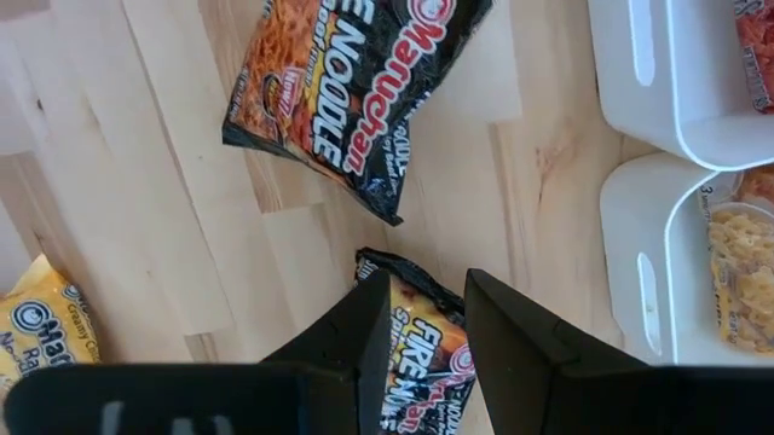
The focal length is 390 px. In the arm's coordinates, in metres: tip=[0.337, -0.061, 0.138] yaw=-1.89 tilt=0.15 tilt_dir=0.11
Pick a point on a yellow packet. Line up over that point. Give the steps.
Yellow packet: at (46, 331)
Where the gripper would land: (422, 197)
Offset right in the image ≈ -0.252 m
Offset up in the image ≈ -0.091 m
Image right, in the arm's axes = (cos(yaw), sin(yaw)) = (cos(-1.89), sin(-1.89)) = (-0.314, -0.949)
Image up, in the arm's axes = (-sin(yaw), cos(yaw)) = (0.949, -0.314)
Move = offset right × image right + offset up × image up = -0.252 × (-0.314, -0.949) + (-0.091) × (0.949, -0.314) = (-0.007, 0.268) m
New position = tip + move = (0.337, -0.061) + (-0.007, 0.268) = (0.330, 0.207) m
Length of the move = √((-0.007)² + 0.268²) = 0.268 m
Lined up already (within 0.02 m)? 0.268 ≥ 0.02, so no
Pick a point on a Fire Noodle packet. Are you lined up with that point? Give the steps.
Fire Noodle packet: at (351, 58)
Where the gripper would land: (422, 197)
Offset right in the image ≈ -0.036 m
Offset up in the image ≈ 0.076 m
Image right, in the arm's axes = (cos(yaw), sin(yaw)) = (cos(-1.89), sin(-1.89)) = (-0.314, -0.949)
Image up, in the arm's axes = (-sin(yaw), cos(yaw)) = (0.949, -0.314)
Move = offset right × image right + offset up × image up = -0.036 × (-0.314, -0.949) + 0.076 × (0.949, -0.314) = (0.083, 0.010) m
New position = tip + move = (0.337, -0.061) + (0.083, 0.010) = (0.420, -0.051) m
Length of the move = √(0.083² + 0.010²) = 0.084 m
Lined up (within 0.02 m)? 0.084 ≥ 0.02, so no
